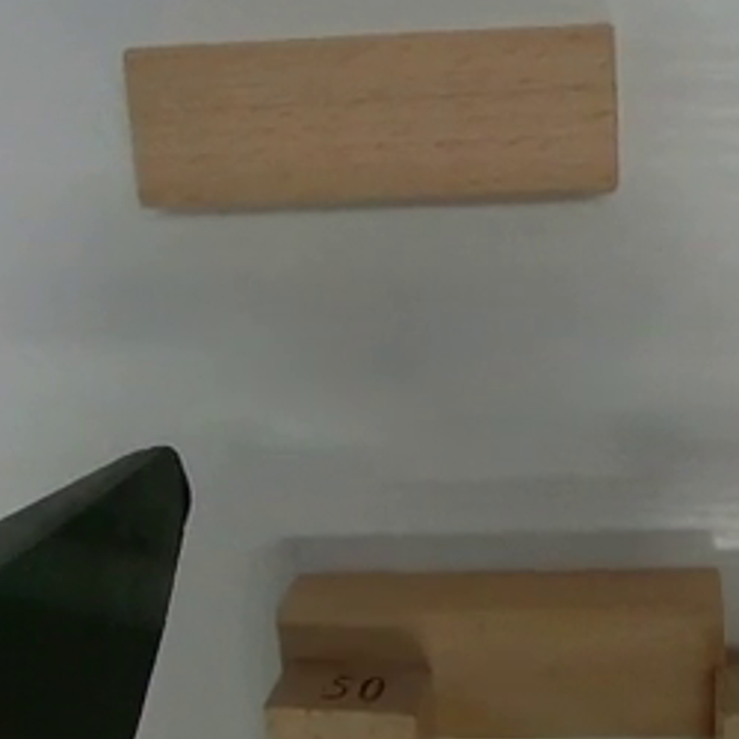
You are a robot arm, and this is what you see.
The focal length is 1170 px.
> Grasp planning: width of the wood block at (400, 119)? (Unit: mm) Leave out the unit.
24
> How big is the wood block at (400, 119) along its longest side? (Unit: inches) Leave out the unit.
2.9
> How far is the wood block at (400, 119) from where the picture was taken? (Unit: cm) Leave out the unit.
17.4
